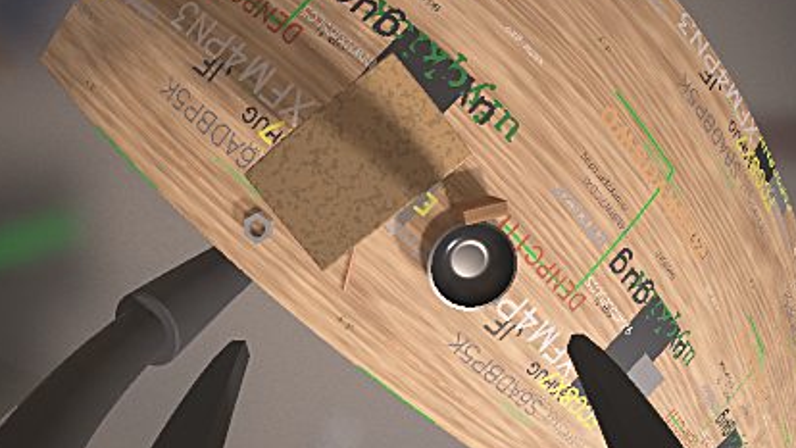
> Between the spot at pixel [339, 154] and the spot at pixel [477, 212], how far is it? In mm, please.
about 199 mm
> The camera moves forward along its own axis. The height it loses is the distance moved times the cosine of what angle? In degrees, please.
about 9 degrees
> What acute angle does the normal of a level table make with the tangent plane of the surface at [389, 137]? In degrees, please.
about 90 degrees
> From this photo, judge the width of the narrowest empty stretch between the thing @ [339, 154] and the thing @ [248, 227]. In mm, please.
about 75 mm
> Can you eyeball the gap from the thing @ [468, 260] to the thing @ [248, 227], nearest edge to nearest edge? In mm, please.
about 148 mm
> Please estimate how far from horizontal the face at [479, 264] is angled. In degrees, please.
about 2 degrees
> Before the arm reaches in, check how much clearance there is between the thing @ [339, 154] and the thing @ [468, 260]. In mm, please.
about 63 mm
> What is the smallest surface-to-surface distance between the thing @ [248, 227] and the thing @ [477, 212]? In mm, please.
about 168 mm
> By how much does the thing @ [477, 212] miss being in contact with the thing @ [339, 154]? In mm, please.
about 51 mm
